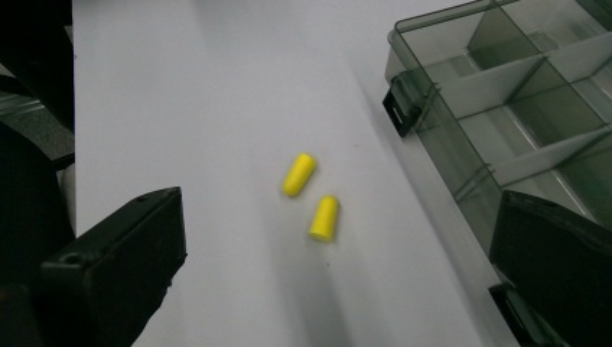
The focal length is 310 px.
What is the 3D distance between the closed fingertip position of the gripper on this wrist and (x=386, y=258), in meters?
0.073

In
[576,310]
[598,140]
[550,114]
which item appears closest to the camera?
[576,310]

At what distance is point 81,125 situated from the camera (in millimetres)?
215

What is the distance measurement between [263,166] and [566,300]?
15.3cm

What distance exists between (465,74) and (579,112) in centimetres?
7.2

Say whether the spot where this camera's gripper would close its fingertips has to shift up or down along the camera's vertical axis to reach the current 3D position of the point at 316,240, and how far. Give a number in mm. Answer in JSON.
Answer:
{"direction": "down", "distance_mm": 30}

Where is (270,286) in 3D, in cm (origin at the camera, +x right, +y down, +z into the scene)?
(-1.8, 5.9, 16.3)

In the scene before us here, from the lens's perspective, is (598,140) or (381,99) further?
(381,99)

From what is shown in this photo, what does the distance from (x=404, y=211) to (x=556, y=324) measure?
0.346 ft

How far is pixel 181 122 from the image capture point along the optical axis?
210mm

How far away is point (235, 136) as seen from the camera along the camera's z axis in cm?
20.3

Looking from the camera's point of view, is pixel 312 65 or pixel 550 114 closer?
pixel 550 114

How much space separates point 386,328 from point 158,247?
0.397 feet

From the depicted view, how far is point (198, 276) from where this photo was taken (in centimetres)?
16.7

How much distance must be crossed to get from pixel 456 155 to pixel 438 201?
32 millimetres

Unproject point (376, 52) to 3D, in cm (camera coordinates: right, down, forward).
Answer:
(5.1, -8.7, 22.5)

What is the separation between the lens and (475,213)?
15.8 cm

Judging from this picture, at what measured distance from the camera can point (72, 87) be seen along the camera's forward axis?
377mm

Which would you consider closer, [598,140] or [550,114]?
[598,140]

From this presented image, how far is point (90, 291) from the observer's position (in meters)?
0.054

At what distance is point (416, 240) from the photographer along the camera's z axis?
168 mm

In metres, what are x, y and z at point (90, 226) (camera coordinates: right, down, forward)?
(-0.126, 0.031, 0.183)

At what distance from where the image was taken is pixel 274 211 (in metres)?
0.180

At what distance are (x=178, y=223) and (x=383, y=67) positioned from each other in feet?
0.605

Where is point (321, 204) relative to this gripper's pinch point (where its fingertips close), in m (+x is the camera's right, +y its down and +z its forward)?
(0.000, 0.010, 0.058)

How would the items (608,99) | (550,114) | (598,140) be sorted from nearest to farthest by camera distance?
(598,140) → (550,114) → (608,99)

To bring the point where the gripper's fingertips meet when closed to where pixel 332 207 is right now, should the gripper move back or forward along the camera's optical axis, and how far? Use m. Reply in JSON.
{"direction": "forward", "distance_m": 0.057}
